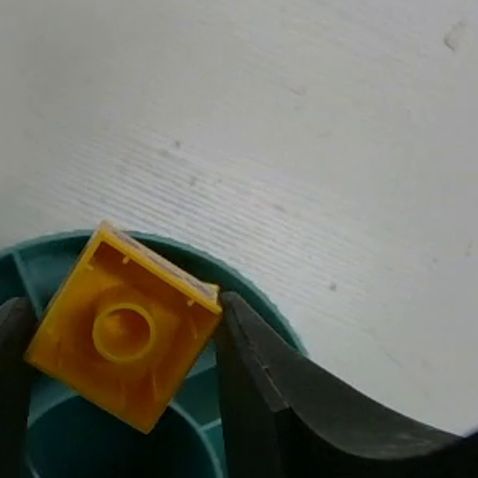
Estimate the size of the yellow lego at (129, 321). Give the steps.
Real size ~ 3.5 cm
Endpoints: (84, 394), (167, 260)
Size in pixels = sqrt((167 - 84)**2 + (394 - 260)**2) = 158 px
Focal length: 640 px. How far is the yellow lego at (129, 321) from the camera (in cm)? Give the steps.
Distance from the camera = focal length * real size / size in pixels = 640 * 3.5 / 158 = 14.2 cm
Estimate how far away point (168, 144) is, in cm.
30.1
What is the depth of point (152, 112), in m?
0.301
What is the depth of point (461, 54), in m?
0.328
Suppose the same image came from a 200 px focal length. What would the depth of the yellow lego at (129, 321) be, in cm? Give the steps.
Distance from the camera = focal length * real size / size in pixels = 200 * 3.5 / 158 = 4.4 cm
